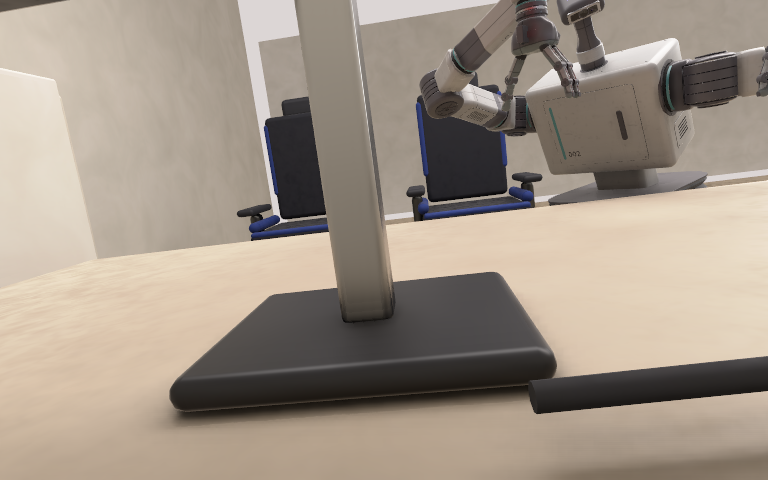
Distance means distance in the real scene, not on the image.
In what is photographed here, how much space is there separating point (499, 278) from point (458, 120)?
7.892 feet

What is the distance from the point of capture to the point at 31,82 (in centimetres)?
142.9

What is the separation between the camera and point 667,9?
7345 millimetres

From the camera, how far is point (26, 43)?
7.704 ft

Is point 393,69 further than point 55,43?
Yes

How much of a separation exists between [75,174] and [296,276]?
4.193 feet

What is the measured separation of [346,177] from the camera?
0.36m

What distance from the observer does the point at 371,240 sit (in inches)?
14.56

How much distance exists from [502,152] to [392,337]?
8.416 ft

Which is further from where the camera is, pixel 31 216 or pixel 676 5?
pixel 676 5

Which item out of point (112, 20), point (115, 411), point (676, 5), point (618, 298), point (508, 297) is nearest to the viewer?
point (115, 411)

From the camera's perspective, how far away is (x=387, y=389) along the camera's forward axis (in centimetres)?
29.7

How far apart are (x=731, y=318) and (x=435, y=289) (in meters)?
0.23

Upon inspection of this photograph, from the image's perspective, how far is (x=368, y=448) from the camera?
252mm

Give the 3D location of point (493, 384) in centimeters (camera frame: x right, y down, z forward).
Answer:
(6.8, 9.0, 29.1)

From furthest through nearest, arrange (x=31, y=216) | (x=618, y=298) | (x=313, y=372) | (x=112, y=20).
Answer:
(x=112, y=20) > (x=31, y=216) > (x=618, y=298) > (x=313, y=372)

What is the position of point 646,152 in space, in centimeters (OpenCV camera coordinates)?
(67.0, -22.3, 119.0)

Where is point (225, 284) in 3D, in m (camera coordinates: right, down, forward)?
(-0.243, 0.068, 0.714)

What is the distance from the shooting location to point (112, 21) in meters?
3.05

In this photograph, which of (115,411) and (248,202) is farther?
(248,202)

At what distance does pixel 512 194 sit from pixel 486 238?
6.437 feet

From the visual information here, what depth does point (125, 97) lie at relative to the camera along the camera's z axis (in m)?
3.10

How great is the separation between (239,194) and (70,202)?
130.40 inches
